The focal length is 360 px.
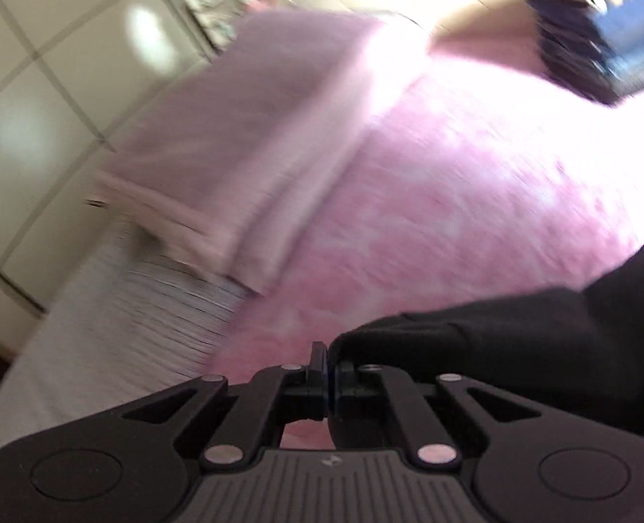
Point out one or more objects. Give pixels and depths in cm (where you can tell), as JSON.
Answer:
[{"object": "pink bedspread", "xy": [460, 194], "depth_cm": 57.0}, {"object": "black garment", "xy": [558, 341]}]

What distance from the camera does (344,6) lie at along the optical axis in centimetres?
139.3

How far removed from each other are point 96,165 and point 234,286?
5.206ft

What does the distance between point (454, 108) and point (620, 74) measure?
422 millimetres

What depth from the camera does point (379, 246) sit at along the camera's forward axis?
1.889 ft

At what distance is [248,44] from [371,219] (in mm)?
564

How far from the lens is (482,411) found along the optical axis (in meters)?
0.074

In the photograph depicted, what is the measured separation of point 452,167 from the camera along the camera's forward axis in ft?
2.018

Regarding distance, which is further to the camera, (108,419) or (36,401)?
(36,401)

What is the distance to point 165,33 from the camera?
1541mm

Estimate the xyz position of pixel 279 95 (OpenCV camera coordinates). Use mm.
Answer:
(-84, -323, 662)

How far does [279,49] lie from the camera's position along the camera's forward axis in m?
0.745

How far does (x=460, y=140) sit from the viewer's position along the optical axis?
64.6 cm

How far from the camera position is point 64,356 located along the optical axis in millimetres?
576

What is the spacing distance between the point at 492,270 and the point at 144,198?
1.723 feet

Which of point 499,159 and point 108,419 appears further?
point 499,159

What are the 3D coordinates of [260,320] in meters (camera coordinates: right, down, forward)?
(-0.097, 0.092, 0.567)
